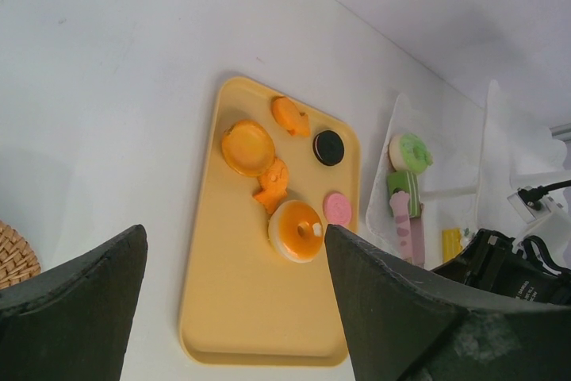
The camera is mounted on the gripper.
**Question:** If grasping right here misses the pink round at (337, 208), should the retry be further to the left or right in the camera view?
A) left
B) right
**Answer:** B) right

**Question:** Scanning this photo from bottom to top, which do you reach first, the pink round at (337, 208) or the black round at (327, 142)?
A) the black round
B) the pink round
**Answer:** B) the pink round

